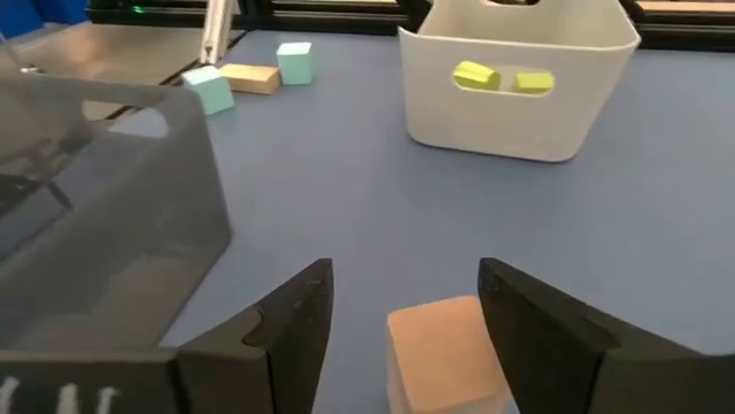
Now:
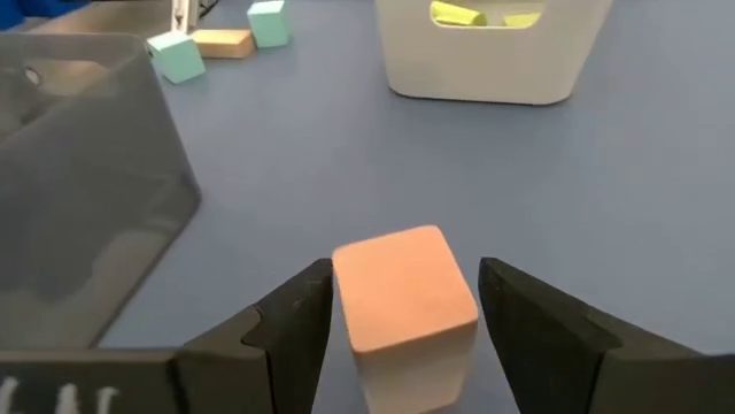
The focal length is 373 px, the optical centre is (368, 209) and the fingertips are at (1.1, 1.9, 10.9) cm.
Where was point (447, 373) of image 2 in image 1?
out of view
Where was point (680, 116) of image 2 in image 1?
[679, 179]
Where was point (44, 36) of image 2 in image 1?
[100, 79]
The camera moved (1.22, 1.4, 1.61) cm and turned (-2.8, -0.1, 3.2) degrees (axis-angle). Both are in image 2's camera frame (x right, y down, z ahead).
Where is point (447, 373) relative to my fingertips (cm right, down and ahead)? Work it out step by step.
In image 1: out of view, so can't triangulate
Depth ≈ 10.2 cm
Right of the camera = (x - centre x) × depth / focal length = (447 - 368) × 10.2 / 373 = 2.2 cm
Down from the camera = (y - centre y) × depth / focal length = (373 - 209) × 10.2 / 373 = 4.5 cm
From the fingertips = (right, down, depth) - fingertips = (2.2, 4.5, 10.2) - (1.1, 1.9, 10.9) = (1.1, 2.6, -0.7) cm
Would closing now pinch that exact spot? no
